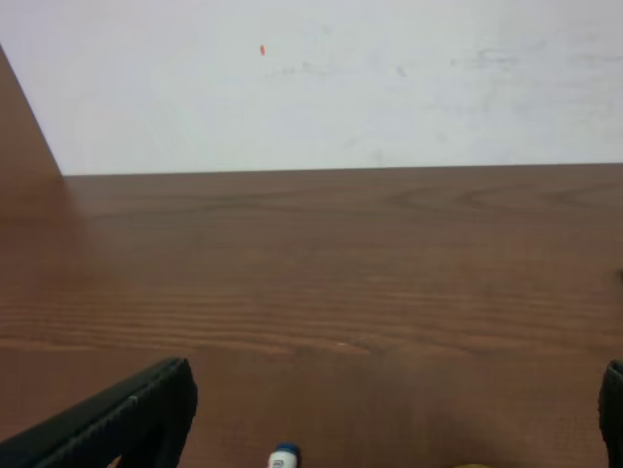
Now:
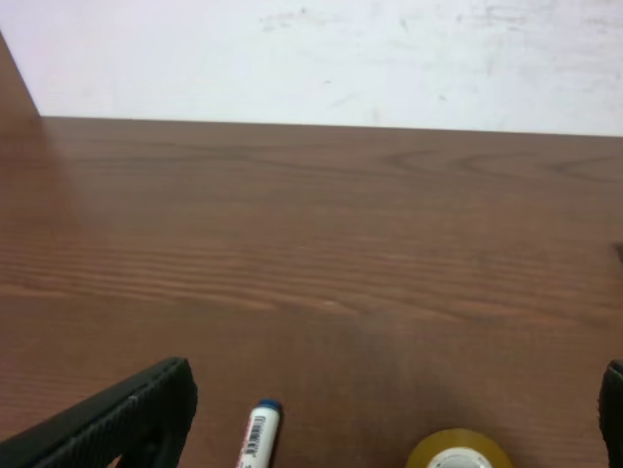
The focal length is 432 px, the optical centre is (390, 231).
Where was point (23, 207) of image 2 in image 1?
[48, 264]
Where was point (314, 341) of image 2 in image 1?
[329, 382]
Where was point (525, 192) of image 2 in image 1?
[528, 224]
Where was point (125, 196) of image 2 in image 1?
[143, 249]
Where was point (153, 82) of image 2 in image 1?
[167, 138]
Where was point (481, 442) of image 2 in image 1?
out of view
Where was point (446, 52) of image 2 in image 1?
[442, 94]
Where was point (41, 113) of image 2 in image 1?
[64, 173]
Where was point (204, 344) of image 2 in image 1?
[223, 390]
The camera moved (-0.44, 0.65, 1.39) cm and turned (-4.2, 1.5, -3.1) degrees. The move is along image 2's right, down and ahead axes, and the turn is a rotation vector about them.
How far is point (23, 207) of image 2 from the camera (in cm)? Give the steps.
In image 1: (48, 264)
Lens distortion: small
With the camera's turn undone = (48, 264) rotated by (4.2, -1.5, 3.1) degrees = (29, 213)
Shift in x = 29 - 23 = 6 px, too small to triangulate
Depth by eye ~ 42.8 cm
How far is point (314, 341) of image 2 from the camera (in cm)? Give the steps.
In image 1: (329, 382)
Lens distortion: small
With the camera's turn undone = (329, 382) rotated by (4.2, -1.5, 3.1) degrees = (312, 344)
Shift in y = 344 - 341 = 3 px, too small to triangulate
Depth by eye ~ 29.3 cm
